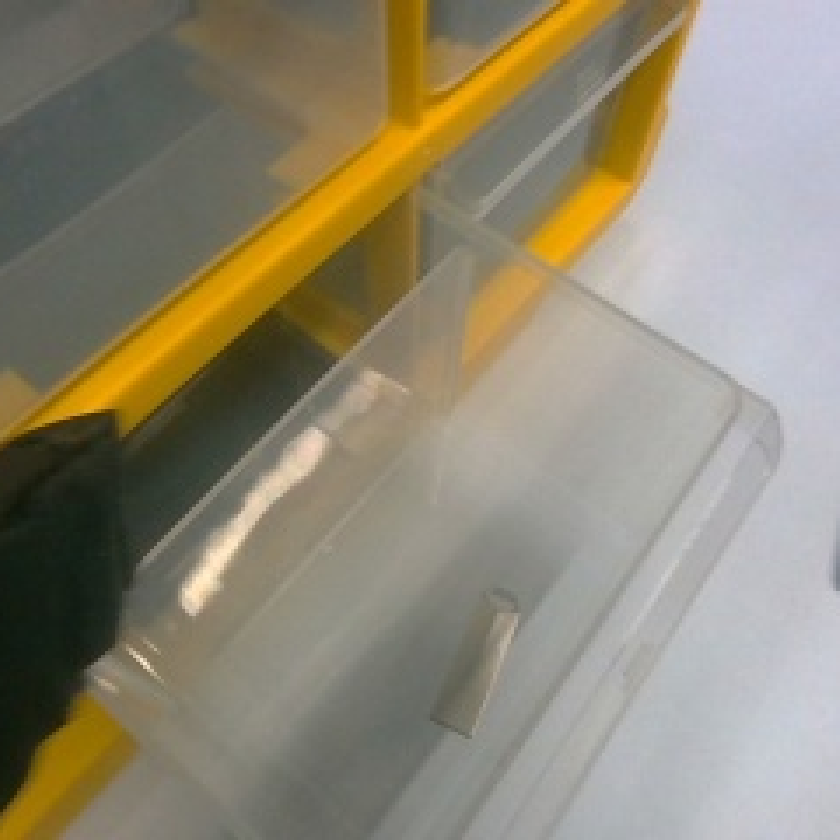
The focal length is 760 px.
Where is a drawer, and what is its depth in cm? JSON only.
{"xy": [414, 593], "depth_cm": 23.1}
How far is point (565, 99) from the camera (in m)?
0.195
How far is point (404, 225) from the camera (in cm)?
18.0
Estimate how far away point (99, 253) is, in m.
0.116
